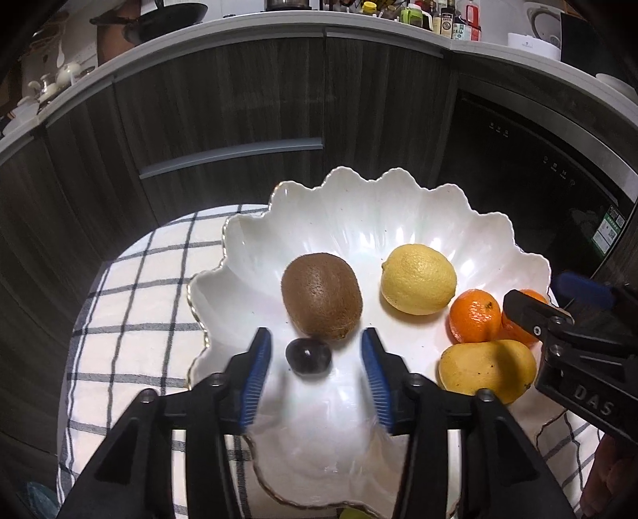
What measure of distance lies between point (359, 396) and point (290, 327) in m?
0.07

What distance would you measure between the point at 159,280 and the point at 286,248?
0.480ft

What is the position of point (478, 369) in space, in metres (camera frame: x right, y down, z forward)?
(0.107, 0.065, 0.126)

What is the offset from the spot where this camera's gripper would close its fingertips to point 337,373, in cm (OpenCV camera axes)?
(1.6, 3.7, 3.3)

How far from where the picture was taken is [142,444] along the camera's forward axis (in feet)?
0.14

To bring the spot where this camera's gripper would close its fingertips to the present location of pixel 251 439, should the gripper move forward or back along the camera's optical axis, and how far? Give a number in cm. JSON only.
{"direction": "back", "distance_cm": 3.9}

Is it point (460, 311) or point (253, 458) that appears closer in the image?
point (253, 458)

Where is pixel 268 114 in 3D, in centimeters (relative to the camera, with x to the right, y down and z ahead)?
(-12.8, -42.2, 55.4)

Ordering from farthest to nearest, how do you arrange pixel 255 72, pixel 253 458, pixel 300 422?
pixel 255 72 > pixel 300 422 > pixel 253 458

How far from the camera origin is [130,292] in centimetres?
21.3

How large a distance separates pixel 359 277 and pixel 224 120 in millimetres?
597

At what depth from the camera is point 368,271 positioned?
22.6 centimetres

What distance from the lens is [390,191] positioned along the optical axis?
0.782 feet

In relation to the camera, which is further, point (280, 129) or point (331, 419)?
point (280, 129)

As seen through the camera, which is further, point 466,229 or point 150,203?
point 150,203

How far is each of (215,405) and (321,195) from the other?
0.663 ft

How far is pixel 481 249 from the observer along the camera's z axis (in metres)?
0.20

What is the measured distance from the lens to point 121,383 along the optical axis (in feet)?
0.48

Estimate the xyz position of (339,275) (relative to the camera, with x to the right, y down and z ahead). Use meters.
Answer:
(0.015, 0.003, 0.159)

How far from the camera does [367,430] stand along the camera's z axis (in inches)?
5.29

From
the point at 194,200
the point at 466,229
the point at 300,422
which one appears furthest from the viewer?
the point at 194,200

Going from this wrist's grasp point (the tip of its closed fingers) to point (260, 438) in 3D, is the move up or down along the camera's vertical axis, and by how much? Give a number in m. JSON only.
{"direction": "down", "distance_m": 0.046}

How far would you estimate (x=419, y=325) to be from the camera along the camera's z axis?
0.612 feet

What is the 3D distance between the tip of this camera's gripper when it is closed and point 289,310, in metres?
0.04

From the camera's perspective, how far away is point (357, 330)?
0.610 feet

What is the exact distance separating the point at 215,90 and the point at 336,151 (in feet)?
1.29

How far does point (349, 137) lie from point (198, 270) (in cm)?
60.2
